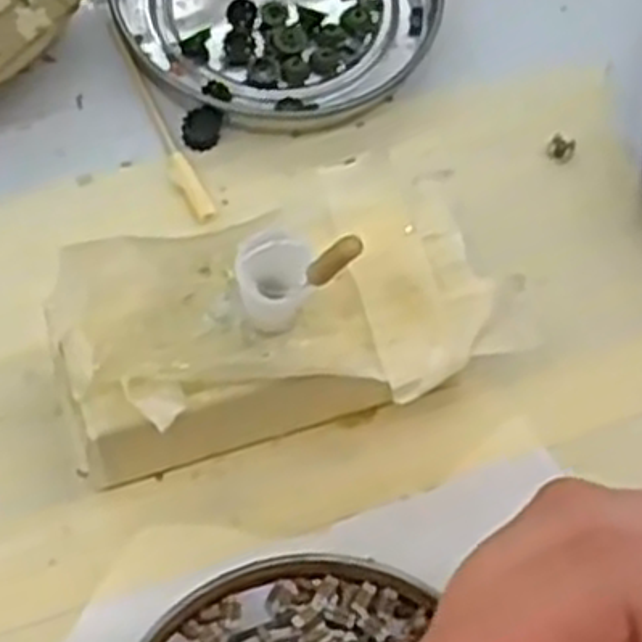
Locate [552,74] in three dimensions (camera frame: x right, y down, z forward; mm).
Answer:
(57, -60, 279)

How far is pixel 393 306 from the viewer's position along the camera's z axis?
8.26 inches

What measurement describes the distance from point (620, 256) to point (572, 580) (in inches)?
4.81

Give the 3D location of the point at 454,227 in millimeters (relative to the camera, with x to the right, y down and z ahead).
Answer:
(26, -18, 220)

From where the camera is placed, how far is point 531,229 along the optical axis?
0.853ft

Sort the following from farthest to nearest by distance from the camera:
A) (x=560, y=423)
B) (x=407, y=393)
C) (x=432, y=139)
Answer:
1. (x=432, y=139)
2. (x=560, y=423)
3. (x=407, y=393)

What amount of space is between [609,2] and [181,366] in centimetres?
15.8

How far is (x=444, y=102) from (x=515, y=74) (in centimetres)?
2.0

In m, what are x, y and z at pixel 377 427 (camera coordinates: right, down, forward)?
(0.011, 0.022, 0.235)

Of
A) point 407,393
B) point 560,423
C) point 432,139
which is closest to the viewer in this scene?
point 407,393

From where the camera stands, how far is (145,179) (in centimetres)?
25.3

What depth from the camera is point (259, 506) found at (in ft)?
0.743

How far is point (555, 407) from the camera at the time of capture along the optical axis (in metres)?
0.242

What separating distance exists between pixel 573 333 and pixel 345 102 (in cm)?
7.5

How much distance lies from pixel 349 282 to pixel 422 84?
0.082 m

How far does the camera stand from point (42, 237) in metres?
0.245

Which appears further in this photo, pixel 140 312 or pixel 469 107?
pixel 469 107

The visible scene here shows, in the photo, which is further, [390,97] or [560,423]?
[390,97]

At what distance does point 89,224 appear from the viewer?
0.247m

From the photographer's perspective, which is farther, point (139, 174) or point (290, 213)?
point (139, 174)

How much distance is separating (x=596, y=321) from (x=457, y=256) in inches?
2.00

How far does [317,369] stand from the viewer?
20.4 centimetres

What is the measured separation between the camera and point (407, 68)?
274mm
